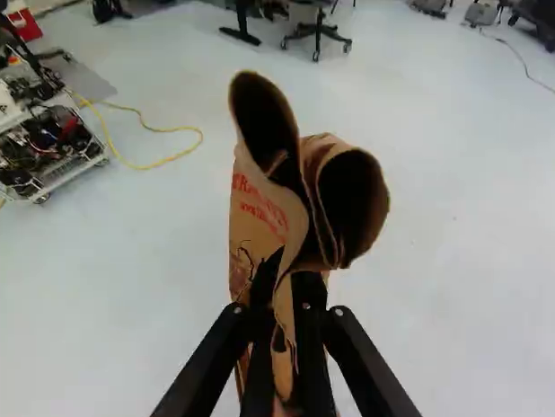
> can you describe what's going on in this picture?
a black gripper is holding up a crumpled brown item with red printing on it, over a pale, shiny floor. around the edges there's a cart full of electronics and wires, a yellow cable, a wheeled chair base and some other gear.
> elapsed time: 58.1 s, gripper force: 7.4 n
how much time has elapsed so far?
58.1 seconds have elapsed.
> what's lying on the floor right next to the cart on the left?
a yellow cable is lying on the floor next to the cart.
> Find the depth of the wheeled cart at (60, 148). (Unit: millimeters)
1115 mm
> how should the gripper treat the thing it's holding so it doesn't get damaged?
keep a gentle but steady grip and move slowly, since it looks thin and could crease or tear.
> I'm wondering how far the pale floor at (459, 283) is from the brown paper grocery bag at (252, 228). (Unit: millimeters)
1030 mm
